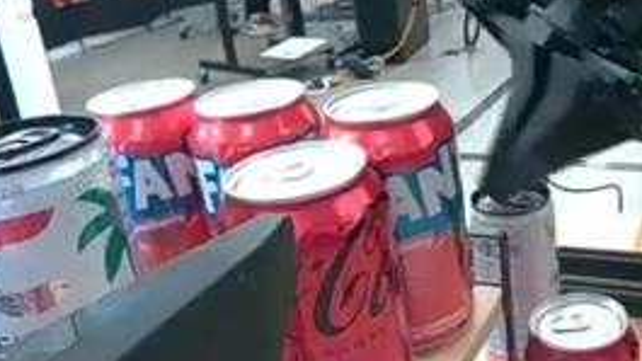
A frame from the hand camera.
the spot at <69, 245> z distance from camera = 266 millimeters.
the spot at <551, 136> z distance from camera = 350 millimeters.
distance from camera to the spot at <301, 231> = 290 millimeters.
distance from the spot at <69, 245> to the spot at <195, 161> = 150 millimeters.
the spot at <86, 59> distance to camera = 5250 millimeters.
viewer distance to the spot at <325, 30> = 4814 millimeters.
